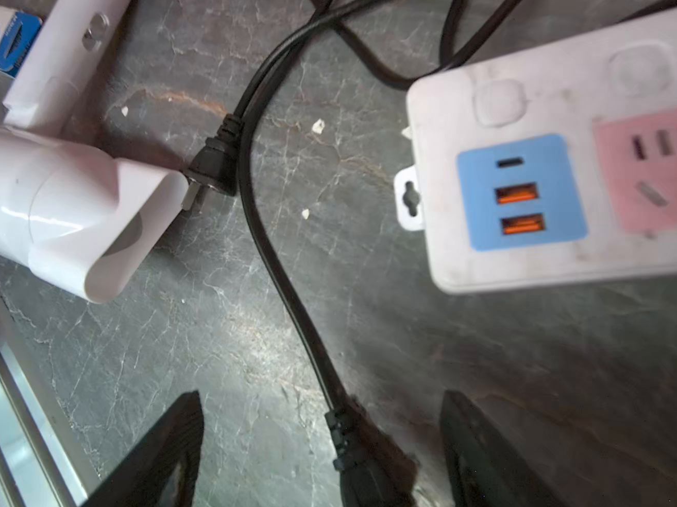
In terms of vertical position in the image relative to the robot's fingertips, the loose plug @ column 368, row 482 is further down.
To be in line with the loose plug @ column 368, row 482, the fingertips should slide 0.017 meters to the right.
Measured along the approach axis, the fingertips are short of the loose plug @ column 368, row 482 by 0.012 meters.
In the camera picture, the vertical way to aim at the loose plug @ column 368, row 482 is down.
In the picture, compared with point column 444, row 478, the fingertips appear higher.
